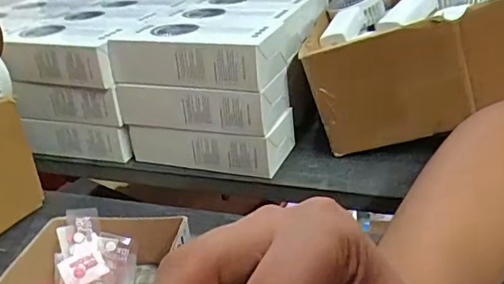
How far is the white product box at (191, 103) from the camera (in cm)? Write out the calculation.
Edges: (121, 115), (288, 101)
Real span ≈ 15.8 cm
Span in pixels = sqrt((288 - 121)^2 + (115 - 101)^2) = 168 px
Focal length ≈ 500 px
Depth = focal length * real span / span in pixels = 500 * 15.8 / 168 = 47.0 cm
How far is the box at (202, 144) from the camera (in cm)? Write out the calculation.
Edges: (135, 159), (295, 141)
Real span ≈ 15.7 cm
Span in pixels = sqrt((295 - 135)^2 + (159 - 141)^2) = 161 px
Depth = focal length * real span / span in pixels = 500 * 15.7 / 161 = 48.8 cm
